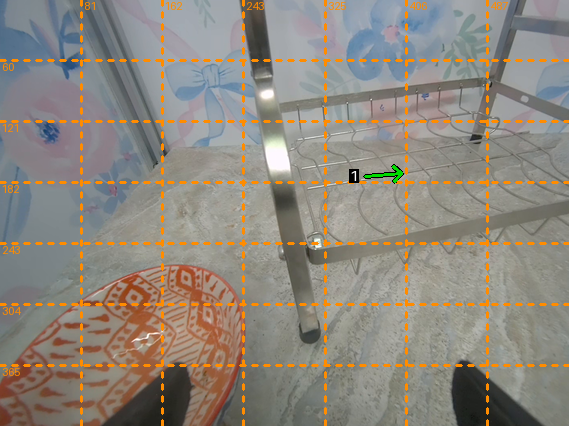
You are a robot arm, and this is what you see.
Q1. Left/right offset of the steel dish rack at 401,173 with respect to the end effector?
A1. 0.111 meters right.

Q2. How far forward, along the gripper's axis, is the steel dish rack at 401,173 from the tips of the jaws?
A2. Roughly 0.285 meters.

